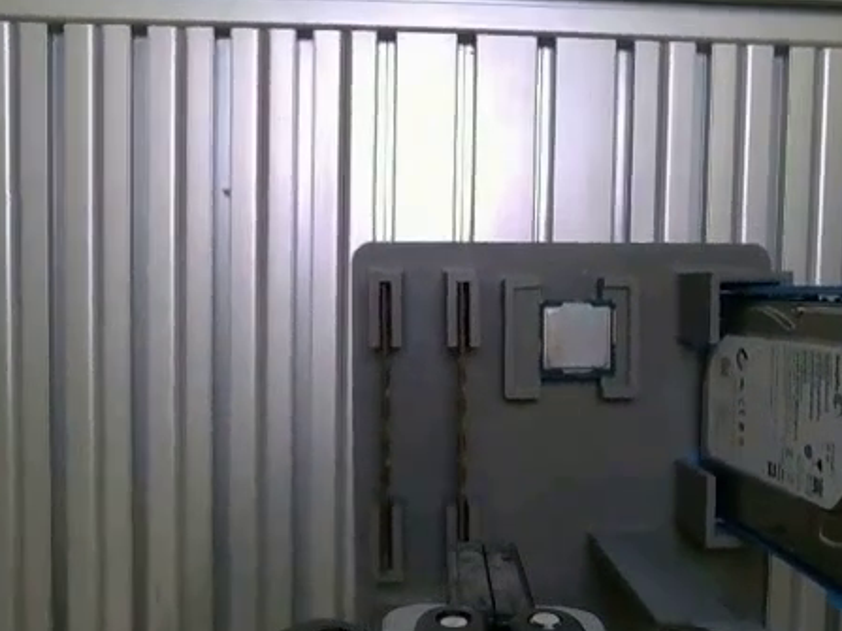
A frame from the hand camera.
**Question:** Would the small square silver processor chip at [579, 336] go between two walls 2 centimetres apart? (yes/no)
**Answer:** No.

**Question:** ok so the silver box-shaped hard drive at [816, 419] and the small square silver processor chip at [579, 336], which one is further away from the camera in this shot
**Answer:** The small square silver processor chip is further.

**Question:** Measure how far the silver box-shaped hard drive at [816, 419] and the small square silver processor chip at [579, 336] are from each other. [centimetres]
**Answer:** Looks like 11.3 centimetres.

